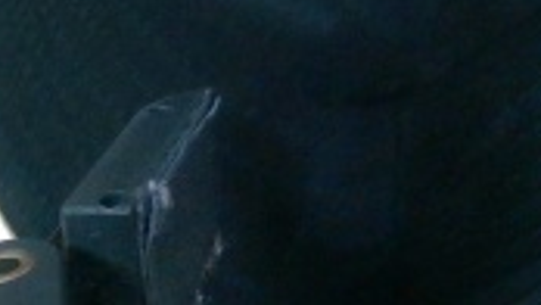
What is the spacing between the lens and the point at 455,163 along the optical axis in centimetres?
15.9

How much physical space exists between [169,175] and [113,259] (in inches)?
0.49

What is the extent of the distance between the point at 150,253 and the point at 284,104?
9.1 centimetres

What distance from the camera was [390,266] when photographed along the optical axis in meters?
0.154

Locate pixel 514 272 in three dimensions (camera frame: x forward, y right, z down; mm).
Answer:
(155, 57, 28)

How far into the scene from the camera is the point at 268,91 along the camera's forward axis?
6.45 inches

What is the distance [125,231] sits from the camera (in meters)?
0.075

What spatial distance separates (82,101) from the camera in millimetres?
169

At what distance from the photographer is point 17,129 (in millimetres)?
168

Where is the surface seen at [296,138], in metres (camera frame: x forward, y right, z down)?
(0.161, 0.007, -0.003)

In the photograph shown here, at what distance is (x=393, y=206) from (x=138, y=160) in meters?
0.085

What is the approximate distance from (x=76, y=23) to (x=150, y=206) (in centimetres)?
11.3

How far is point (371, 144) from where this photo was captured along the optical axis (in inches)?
6.27

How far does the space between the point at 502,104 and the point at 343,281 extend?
0.058 m

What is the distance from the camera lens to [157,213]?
0.078 metres

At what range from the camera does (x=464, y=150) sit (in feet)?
0.523

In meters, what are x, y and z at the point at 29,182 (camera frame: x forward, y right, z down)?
(0.162, -0.055, 0.007)

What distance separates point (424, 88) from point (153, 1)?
0.236 ft
